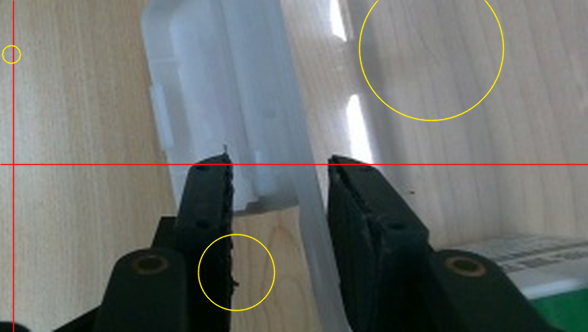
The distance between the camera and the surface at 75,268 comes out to 17 cm.
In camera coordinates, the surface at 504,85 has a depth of 19 cm.
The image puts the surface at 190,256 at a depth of 7 cm.
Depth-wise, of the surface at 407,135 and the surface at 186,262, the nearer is the surface at 186,262.
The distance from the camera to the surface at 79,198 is 17 cm.
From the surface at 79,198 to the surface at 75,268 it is 3 cm.
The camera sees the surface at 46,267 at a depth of 17 cm.
